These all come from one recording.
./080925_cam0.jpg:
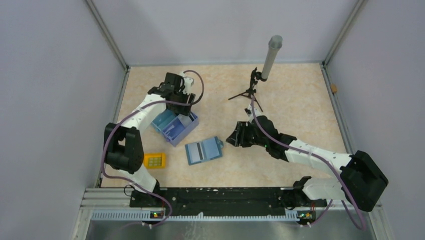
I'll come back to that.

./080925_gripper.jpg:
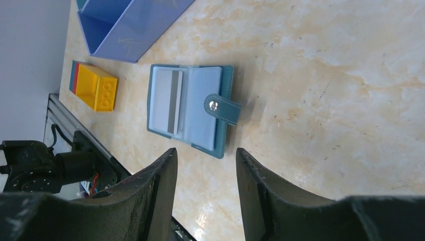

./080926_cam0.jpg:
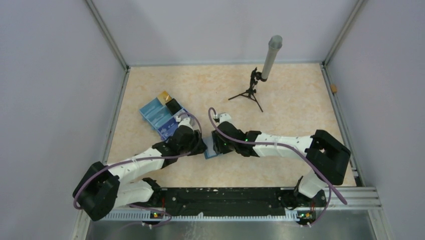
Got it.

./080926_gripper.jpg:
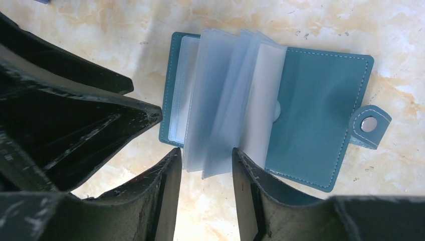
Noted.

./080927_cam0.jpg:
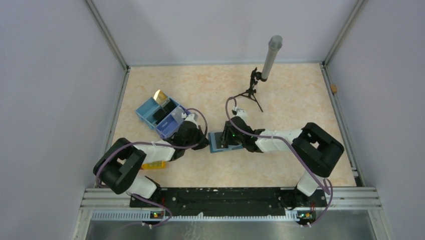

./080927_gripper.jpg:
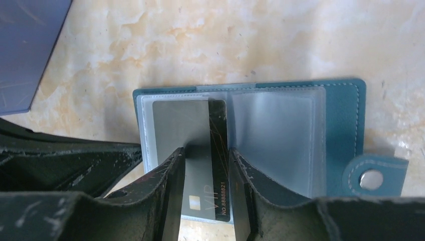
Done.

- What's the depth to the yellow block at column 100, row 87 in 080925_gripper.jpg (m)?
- 0.375 m.
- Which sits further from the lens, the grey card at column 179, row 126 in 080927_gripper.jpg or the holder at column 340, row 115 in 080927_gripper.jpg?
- The grey card.
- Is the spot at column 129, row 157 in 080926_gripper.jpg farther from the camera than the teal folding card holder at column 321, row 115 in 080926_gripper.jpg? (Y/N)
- Y.
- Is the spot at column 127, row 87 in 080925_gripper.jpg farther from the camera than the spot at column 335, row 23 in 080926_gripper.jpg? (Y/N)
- Y.
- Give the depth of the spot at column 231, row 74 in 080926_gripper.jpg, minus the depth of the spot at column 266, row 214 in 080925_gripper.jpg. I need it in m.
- 0.066 m.
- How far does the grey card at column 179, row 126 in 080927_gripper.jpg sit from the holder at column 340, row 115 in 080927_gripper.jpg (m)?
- 0.101 m.
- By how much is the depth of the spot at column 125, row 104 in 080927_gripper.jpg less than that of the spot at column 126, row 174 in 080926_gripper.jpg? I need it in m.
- 0.042 m.
